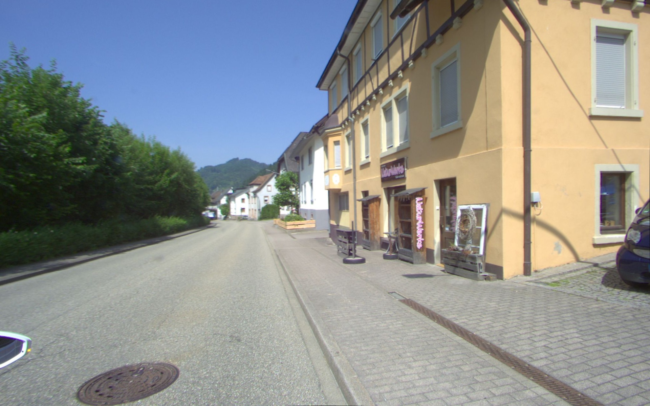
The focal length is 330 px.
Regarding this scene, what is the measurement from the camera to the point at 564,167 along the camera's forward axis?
6278mm

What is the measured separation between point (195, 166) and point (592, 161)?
3946 cm

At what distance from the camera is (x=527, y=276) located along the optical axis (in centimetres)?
607

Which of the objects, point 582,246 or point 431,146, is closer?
point 582,246

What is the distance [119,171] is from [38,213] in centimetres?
743

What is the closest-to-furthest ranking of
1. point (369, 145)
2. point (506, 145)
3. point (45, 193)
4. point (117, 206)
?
point (506, 145) → point (369, 145) → point (45, 193) → point (117, 206)

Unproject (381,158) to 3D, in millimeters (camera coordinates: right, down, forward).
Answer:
(1981, -1750, 11818)

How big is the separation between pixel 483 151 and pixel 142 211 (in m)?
30.1

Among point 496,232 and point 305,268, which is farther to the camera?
point 305,268

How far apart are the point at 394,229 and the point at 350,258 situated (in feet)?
8.97

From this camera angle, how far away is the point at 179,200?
42.3 metres

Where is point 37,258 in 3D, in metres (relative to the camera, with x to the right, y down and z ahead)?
(-10.64, 1.75, 12.27)

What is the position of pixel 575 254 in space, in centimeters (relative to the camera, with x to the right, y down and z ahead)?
(477, 84, 634)

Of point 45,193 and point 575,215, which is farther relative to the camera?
point 45,193

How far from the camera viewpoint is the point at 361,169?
46.9 ft

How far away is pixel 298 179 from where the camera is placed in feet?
131

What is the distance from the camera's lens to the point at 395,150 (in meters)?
10.5

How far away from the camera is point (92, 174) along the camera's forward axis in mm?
18446

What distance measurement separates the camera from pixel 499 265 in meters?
6.16

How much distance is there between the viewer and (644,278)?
177 inches

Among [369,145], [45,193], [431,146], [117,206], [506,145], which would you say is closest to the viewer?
[506,145]

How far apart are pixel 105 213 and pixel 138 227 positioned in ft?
7.22

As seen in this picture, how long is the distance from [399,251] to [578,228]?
451cm
